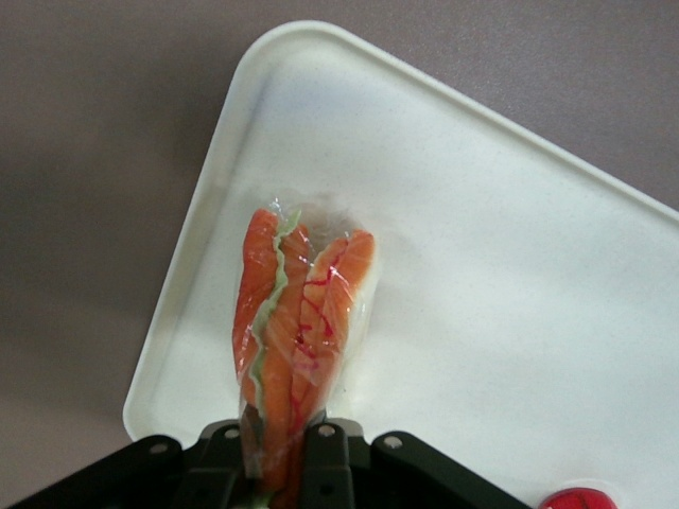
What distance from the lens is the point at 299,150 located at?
0.19 metres

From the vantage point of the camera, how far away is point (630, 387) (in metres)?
0.23

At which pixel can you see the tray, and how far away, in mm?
(509, 265), 205 mm

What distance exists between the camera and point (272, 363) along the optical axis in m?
0.13

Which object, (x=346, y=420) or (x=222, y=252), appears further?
(x=222, y=252)

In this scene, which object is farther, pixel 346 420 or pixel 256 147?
pixel 256 147

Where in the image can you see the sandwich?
(302, 339)

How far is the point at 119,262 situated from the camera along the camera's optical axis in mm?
219

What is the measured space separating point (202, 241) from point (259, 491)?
132 millimetres

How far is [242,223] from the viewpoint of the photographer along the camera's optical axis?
20.5 cm

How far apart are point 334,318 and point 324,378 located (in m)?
0.02

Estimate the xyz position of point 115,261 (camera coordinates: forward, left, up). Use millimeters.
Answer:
(219, 122, -1)

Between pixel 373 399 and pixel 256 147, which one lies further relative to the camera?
pixel 373 399

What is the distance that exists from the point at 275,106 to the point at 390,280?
0.329 ft

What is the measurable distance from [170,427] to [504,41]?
0.28 metres

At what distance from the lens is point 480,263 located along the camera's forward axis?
20.5 cm

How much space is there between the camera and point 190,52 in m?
0.18

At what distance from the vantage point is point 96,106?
0.19 m

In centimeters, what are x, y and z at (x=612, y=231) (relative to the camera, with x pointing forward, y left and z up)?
(19.5, -12.9, 1.3)

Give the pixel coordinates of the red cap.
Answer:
(581,498)
